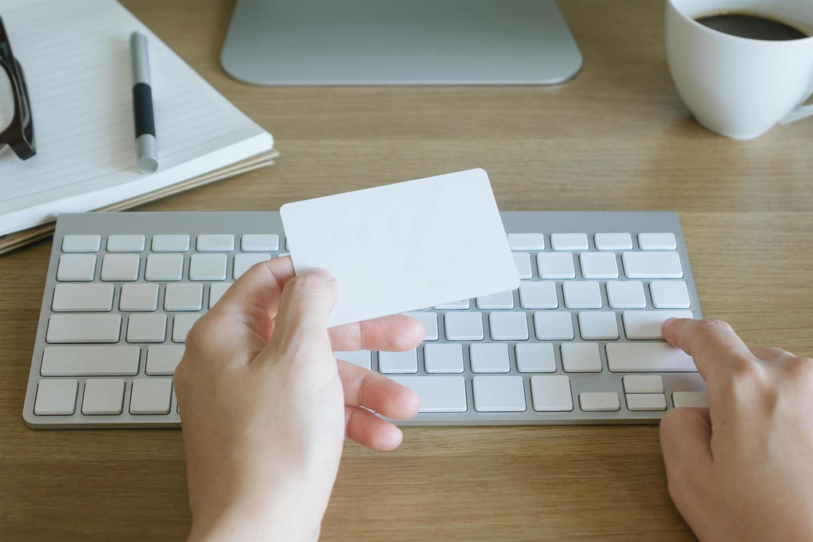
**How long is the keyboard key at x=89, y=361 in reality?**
0.040 m.

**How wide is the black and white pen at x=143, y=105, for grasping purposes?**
0.009 m.

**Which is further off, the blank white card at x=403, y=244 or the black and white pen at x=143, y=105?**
The black and white pen.

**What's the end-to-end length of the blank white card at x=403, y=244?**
0.087 m.

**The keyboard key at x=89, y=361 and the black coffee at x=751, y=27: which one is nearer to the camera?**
The keyboard key.

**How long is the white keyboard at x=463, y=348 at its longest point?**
0.279 m.

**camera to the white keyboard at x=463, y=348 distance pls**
0.455 m.

